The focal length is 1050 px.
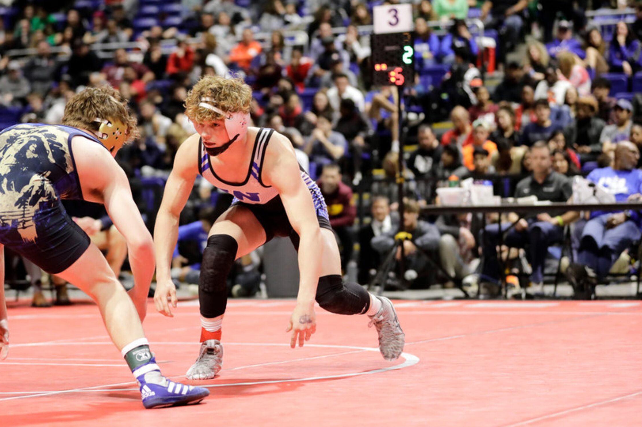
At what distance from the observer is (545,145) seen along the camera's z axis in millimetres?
10857

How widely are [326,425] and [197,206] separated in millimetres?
8600

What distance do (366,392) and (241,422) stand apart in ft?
2.54

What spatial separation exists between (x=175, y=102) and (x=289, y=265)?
4.65m

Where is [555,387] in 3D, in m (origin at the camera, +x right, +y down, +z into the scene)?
(0.98, 0.73, 4.43)

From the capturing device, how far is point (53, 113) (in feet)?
50.4

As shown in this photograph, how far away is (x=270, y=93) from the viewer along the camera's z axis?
49.2 ft

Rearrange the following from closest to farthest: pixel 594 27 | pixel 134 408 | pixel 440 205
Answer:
pixel 134 408 → pixel 440 205 → pixel 594 27

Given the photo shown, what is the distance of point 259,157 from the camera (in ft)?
15.8

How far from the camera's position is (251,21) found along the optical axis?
17667 mm

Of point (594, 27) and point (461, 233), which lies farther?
point (594, 27)

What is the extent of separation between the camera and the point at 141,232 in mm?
4241

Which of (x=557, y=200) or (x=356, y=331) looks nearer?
(x=356, y=331)

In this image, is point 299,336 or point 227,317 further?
point 227,317

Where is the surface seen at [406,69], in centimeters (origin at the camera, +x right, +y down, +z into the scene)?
(86, -144, 1056)

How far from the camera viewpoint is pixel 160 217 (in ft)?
16.2

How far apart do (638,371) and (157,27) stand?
13.7 meters

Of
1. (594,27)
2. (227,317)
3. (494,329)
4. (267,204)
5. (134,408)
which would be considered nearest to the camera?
(134,408)

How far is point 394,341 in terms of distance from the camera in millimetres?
5440

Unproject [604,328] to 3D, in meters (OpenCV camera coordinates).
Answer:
(1.87, 0.76, 7.01)

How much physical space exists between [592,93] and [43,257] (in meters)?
9.87

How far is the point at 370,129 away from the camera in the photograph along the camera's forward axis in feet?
44.4

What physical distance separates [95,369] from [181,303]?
5.32 m
